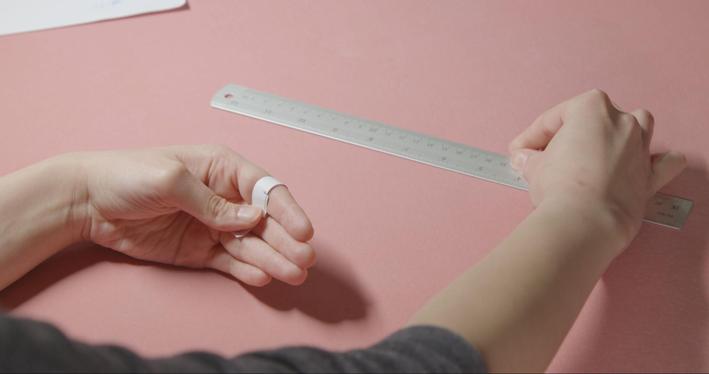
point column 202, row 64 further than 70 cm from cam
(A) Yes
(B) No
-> (B)
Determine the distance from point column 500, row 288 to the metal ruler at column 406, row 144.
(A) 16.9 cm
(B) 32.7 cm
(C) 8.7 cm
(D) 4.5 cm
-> (A)
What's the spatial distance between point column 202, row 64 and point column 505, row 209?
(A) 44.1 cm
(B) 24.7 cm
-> (B)
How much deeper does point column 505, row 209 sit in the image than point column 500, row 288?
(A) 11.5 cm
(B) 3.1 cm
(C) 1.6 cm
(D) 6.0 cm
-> (A)
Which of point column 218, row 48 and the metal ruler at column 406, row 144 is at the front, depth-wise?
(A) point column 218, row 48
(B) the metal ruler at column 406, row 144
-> (B)
